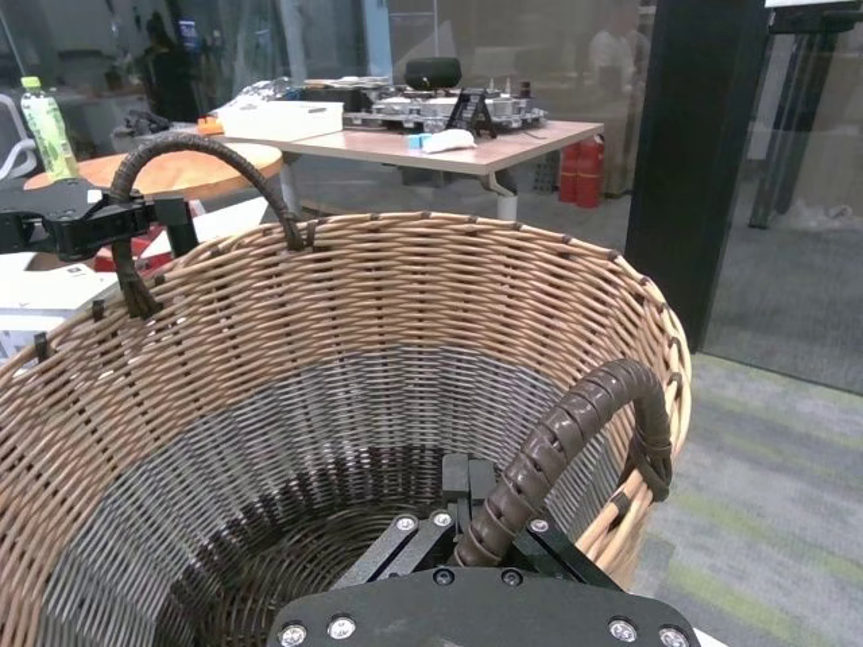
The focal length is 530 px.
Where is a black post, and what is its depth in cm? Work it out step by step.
Pixel: (708, 41)
Edges: (638, 161), (737, 175)
Apparent size = sqrt((737 - 638)**2 + (175 - 161)**2) = 100 px
Real size ~ 27.6 cm
Depth = focal length * real size / apparent size = 530 * 27.6 / 100 = 146.3 cm
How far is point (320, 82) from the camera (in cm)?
188.4
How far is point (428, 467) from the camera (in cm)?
47.3
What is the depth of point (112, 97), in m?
3.394
